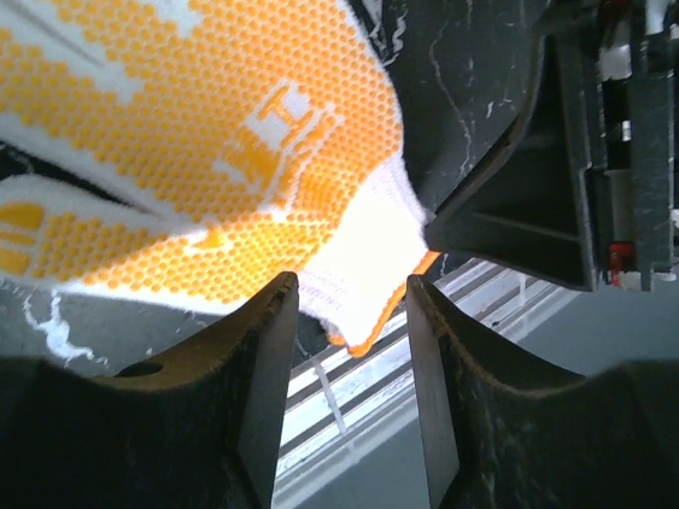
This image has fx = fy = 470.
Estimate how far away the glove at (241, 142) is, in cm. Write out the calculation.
Real size: about 13.8 cm
Endpoints: (9, 142), (402, 142)
Apparent size = 402 - 9 = 393 px
Depth = focal length * real size / apparent size = 470 * 13.8 / 393 = 16.5 cm
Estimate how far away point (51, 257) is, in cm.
14.6
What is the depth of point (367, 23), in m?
0.196
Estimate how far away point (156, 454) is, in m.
0.052
